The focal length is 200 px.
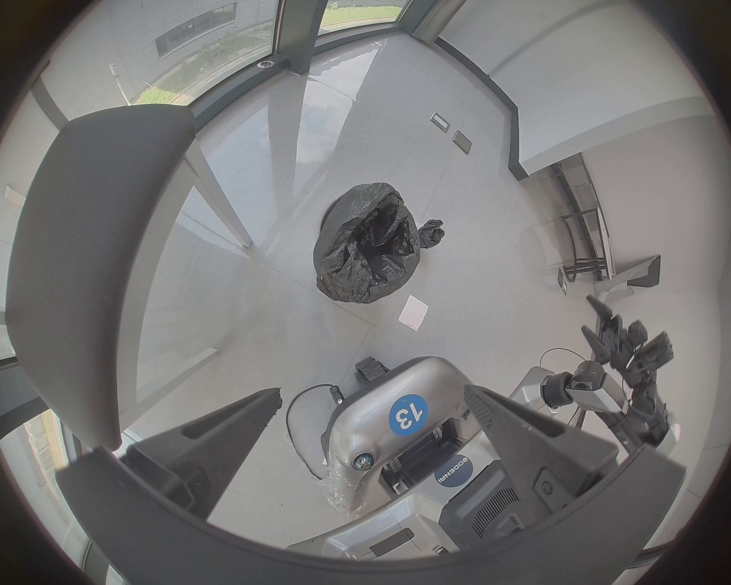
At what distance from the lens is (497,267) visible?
0.889 metres

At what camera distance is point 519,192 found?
105.4 centimetres

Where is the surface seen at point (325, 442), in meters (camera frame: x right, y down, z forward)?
(-0.098, 0.372, 0.415)

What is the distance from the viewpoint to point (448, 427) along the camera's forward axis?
458mm

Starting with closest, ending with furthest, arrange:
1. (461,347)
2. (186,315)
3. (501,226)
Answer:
(186,315) → (461,347) → (501,226)

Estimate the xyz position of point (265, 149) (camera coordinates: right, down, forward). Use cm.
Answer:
(-33.2, -48.2, 52.5)

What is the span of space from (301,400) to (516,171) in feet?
5.796

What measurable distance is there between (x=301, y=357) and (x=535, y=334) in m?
1.403

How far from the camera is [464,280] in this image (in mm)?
796

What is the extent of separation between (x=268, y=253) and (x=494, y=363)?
3.614 feet

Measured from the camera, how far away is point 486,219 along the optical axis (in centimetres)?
87.9

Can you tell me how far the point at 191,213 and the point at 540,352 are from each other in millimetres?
1990

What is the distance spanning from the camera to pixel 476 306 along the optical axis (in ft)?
2.681

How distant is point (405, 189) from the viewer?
2.320ft

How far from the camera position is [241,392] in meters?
0.487

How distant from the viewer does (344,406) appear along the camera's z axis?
398 mm

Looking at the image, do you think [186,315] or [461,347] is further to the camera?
[461,347]

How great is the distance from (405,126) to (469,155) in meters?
0.424

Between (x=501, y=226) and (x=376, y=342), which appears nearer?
(x=376, y=342)

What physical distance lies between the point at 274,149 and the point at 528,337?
159.6 centimetres

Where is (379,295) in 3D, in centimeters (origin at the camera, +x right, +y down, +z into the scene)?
(2.9, 0.4, 38.9)

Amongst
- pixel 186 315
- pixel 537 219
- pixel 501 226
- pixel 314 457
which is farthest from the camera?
pixel 537 219

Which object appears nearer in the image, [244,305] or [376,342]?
[244,305]
